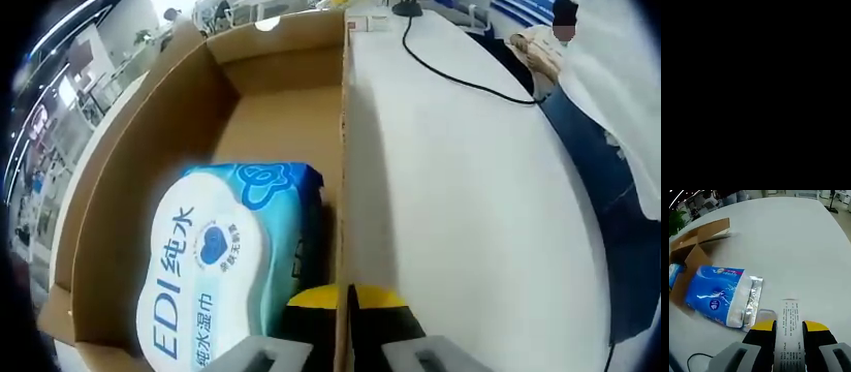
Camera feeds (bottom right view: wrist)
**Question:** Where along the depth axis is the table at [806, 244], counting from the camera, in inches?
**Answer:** 9.6 inches.

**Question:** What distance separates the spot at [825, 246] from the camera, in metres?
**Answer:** 0.227 metres.

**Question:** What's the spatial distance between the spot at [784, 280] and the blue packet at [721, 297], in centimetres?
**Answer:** 13.3 centimetres.

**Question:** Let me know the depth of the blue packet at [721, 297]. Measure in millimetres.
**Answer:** 139 millimetres.

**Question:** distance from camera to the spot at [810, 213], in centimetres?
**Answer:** 34.9 centimetres.

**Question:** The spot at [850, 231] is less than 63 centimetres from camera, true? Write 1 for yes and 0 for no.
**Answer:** 0

